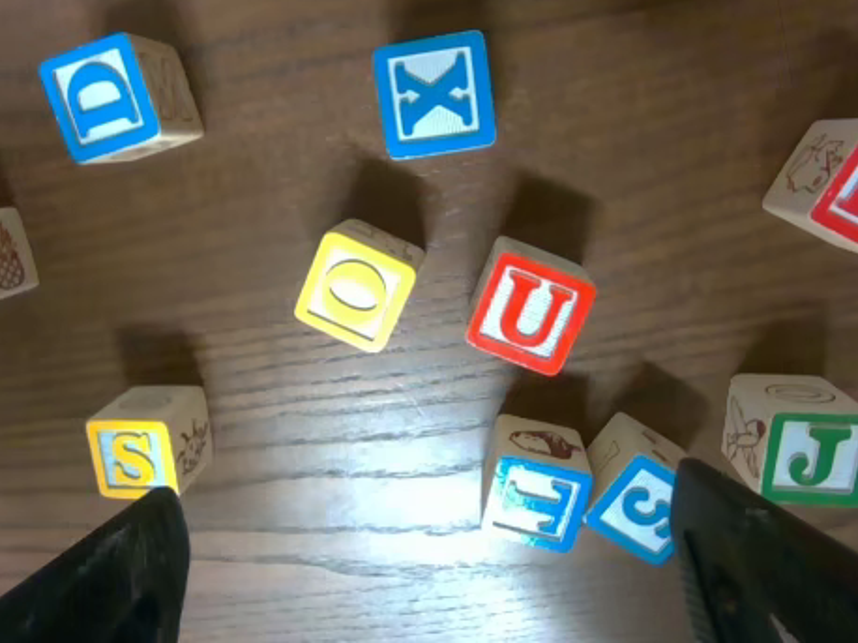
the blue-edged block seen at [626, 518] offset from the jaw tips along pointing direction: 7.4 cm
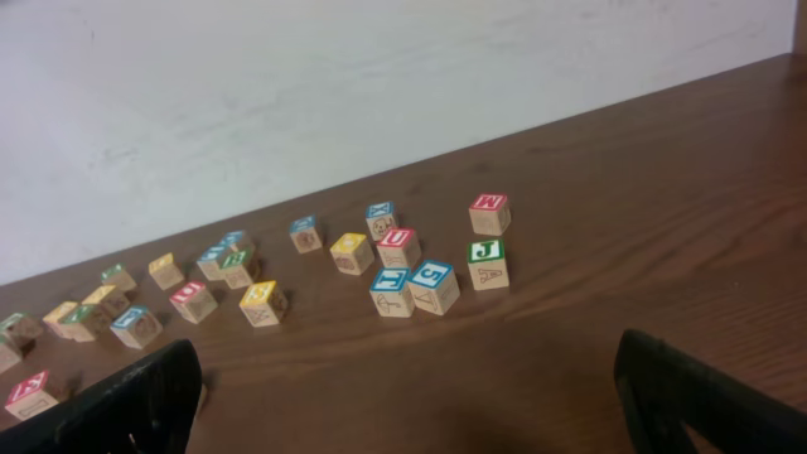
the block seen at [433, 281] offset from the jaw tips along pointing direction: 21.0 cm
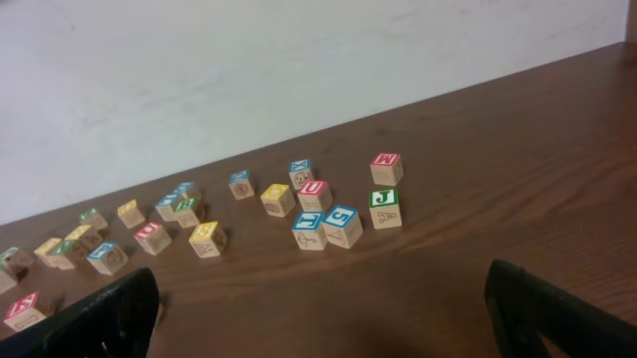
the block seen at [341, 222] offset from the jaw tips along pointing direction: 21.0 cm
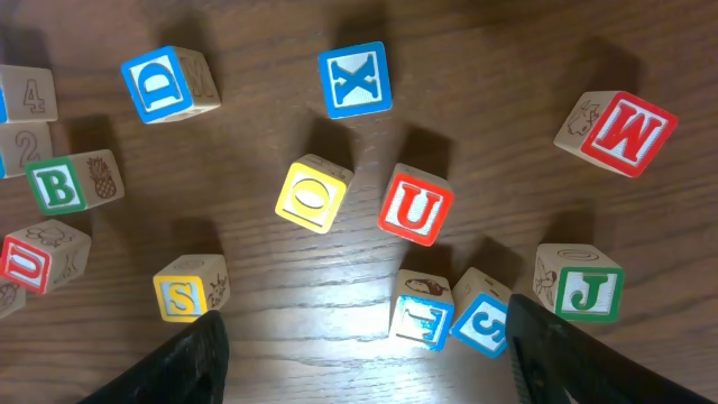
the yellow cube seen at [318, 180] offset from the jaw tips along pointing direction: 9.5 cm
